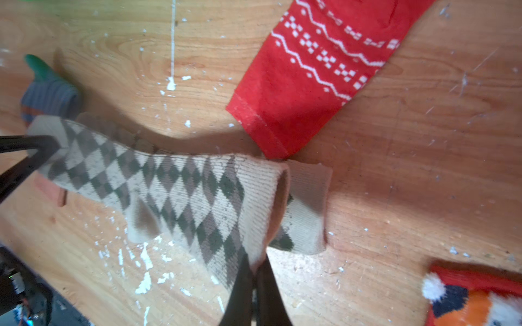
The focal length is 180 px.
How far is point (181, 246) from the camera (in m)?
0.20
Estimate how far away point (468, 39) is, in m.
0.11
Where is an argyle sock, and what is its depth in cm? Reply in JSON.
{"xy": [300, 237], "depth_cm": 14.8}
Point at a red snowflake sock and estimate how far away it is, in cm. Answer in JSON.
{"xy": [332, 42], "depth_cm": 13.2}
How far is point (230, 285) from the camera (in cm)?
13.3
